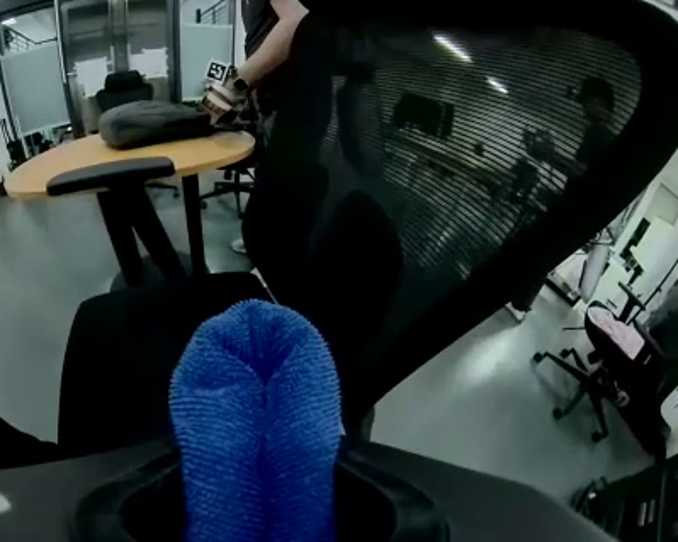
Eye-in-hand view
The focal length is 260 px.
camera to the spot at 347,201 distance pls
308 millimeters
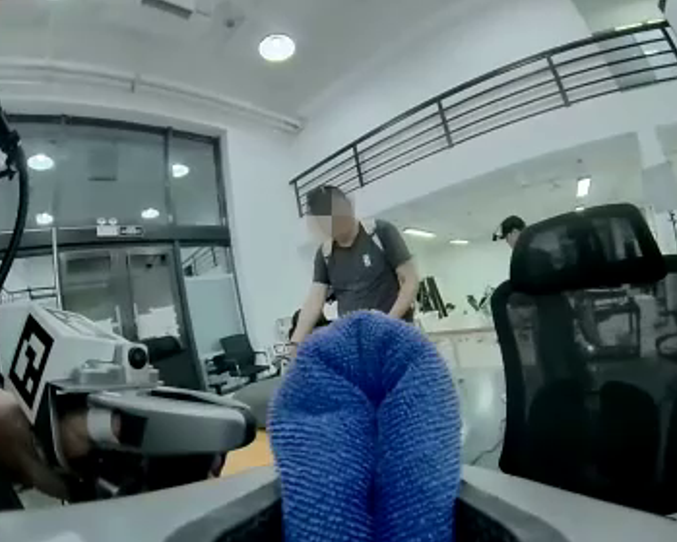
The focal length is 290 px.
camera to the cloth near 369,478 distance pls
70 millimeters
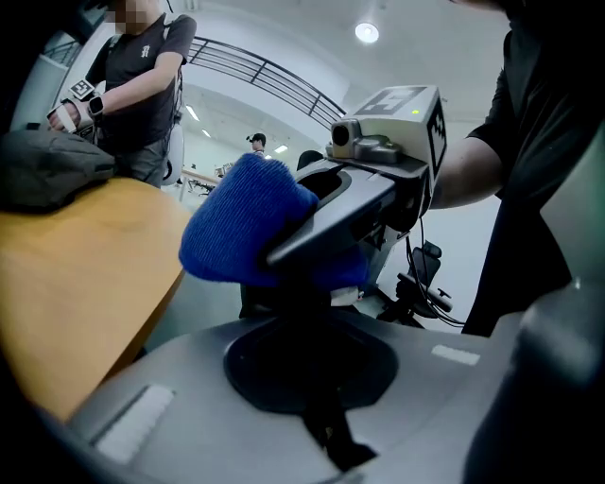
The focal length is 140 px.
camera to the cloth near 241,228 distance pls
81 millimeters
